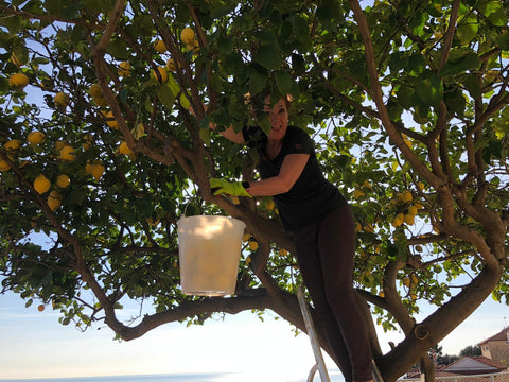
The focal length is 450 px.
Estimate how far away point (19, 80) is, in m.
1.991
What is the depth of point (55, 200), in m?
2.214
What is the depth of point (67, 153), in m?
2.072
